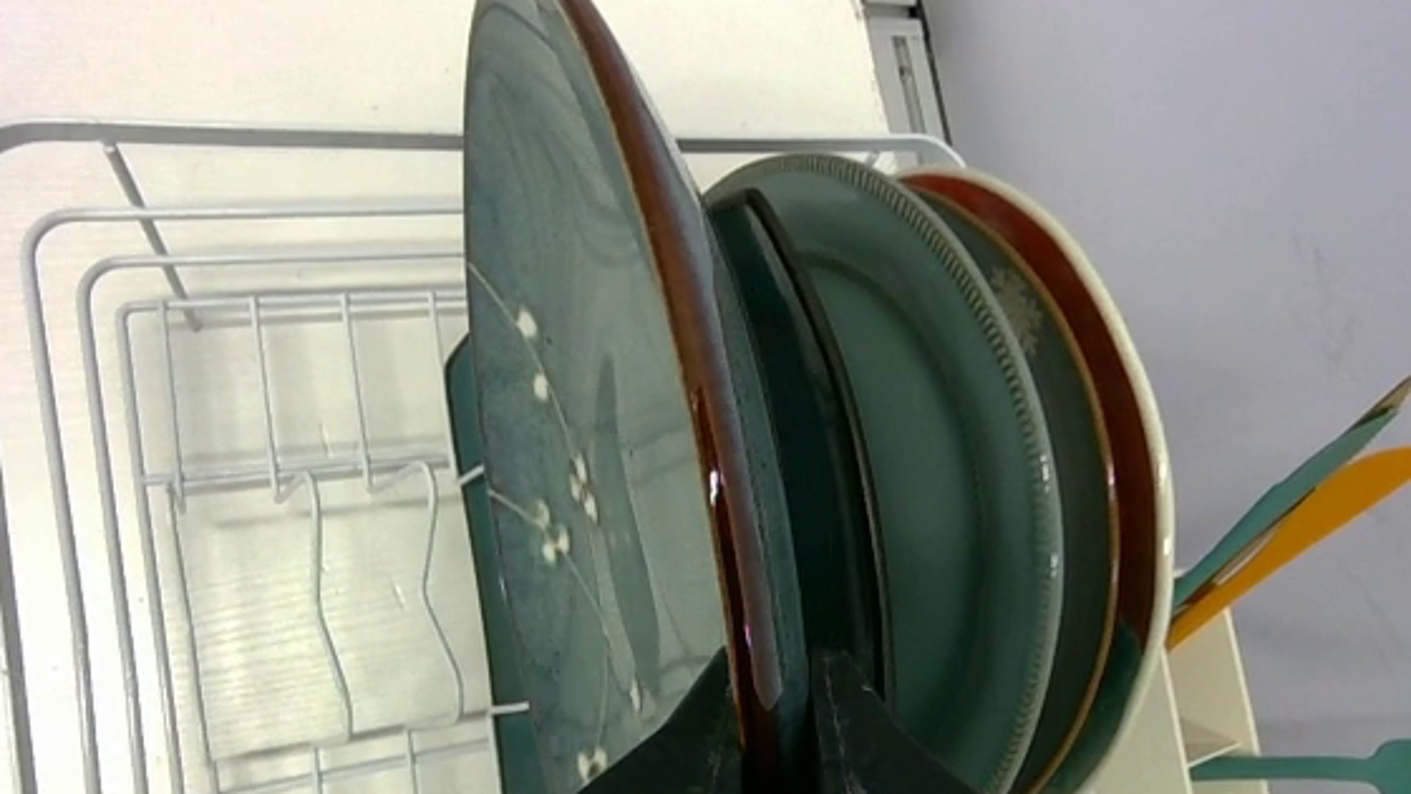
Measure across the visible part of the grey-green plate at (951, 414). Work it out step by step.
Real span ~ 16.0 cm
Opposite edges: (826, 157), (1029, 737)
Span in the image = sqrt((1029 - 826)**2 + (737 - 157)**2) = 614 px
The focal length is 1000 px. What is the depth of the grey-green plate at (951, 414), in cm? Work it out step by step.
Depth = focal length * real span / span in the image = 1000 * 16.0 / 614 = 26.1 cm
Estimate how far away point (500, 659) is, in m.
0.373
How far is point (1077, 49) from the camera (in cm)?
46.2
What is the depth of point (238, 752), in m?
0.351
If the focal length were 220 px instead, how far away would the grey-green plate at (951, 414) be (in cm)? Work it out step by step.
Depth = focal length * real span / span in the image = 220 * 16.0 / 614 = 5.7 cm
